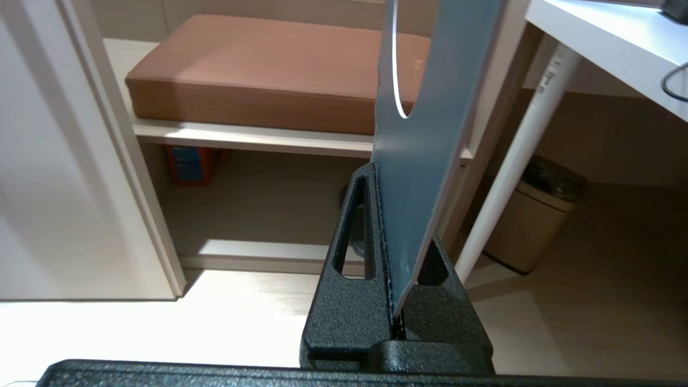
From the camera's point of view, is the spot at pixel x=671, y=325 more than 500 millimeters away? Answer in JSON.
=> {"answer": true}
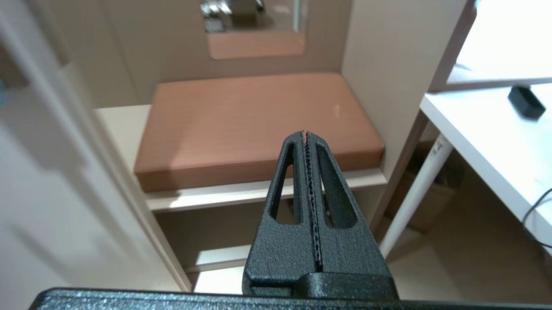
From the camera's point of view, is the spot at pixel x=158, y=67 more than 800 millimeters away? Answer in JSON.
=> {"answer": true}
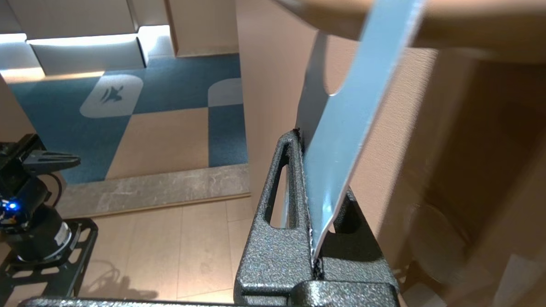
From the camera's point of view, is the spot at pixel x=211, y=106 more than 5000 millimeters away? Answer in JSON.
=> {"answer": false}
